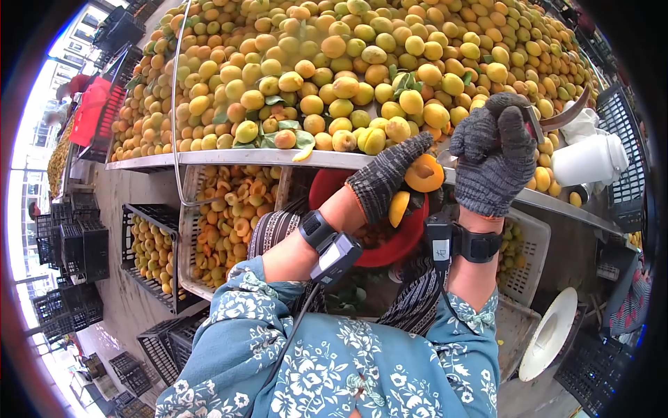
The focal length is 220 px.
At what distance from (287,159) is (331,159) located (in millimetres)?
72

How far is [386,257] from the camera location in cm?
53.5

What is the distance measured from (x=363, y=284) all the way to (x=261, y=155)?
0.606 meters

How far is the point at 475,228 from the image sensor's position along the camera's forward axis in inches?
7.75

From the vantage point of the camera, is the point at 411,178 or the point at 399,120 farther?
the point at 399,120

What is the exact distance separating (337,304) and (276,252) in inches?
22.65

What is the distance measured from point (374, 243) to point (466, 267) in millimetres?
391

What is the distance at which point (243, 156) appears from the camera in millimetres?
341

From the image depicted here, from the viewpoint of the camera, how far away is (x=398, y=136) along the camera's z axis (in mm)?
297

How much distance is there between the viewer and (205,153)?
0.351m

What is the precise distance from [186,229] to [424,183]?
69.0 cm

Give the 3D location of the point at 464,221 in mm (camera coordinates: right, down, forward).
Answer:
(152, 0, 214)

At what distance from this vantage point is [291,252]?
0.273 m

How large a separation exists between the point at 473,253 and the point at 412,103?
0.248 meters

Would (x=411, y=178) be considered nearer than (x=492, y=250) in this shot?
No

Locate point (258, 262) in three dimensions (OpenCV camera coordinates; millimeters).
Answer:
(-102, 56, 280)

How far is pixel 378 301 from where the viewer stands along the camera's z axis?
2.634 feet

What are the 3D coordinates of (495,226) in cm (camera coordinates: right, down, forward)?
(17.1, 0.4, 17.8)

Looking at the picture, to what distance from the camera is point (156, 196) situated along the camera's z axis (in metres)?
0.855

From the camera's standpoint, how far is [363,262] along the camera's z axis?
527 mm

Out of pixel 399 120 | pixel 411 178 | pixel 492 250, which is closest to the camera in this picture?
pixel 492 250

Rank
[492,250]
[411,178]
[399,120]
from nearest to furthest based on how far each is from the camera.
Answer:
[492,250], [411,178], [399,120]

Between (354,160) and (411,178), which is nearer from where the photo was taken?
(411,178)
